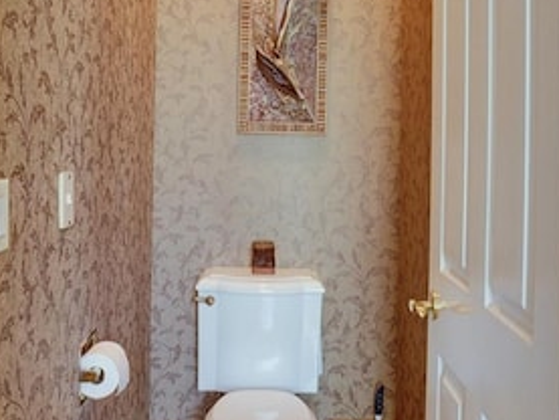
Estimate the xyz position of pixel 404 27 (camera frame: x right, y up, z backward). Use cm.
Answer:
(47, 68, -264)

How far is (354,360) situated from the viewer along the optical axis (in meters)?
2.71

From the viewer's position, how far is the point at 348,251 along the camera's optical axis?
2.70m

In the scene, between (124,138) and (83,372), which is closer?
(83,372)

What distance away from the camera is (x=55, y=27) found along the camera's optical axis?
1420 millimetres

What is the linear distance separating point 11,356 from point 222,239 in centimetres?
153

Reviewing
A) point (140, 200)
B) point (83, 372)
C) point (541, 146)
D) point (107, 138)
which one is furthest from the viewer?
point (140, 200)

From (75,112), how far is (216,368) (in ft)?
3.88

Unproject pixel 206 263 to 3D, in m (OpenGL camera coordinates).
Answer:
(-0.28, -0.21, -2.70)

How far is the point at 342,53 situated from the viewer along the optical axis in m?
2.68

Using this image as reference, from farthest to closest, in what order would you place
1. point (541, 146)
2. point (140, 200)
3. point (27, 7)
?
point (140, 200), point (27, 7), point (541, 146)

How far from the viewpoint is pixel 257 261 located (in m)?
2.64

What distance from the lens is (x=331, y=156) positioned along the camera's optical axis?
2.70 meters

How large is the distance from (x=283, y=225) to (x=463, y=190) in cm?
137

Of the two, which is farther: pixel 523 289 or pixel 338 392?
pixel 338 392

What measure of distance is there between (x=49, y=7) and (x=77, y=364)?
31.3 inches

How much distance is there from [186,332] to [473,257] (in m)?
1.63

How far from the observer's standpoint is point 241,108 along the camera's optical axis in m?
2.67

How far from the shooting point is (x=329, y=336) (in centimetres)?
270

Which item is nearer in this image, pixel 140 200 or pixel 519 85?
pixel 519 85

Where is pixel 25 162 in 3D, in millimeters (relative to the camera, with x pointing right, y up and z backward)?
(-461, 85, -1259)

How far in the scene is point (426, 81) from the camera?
2296 millimetres

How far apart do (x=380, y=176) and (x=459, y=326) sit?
1384mm
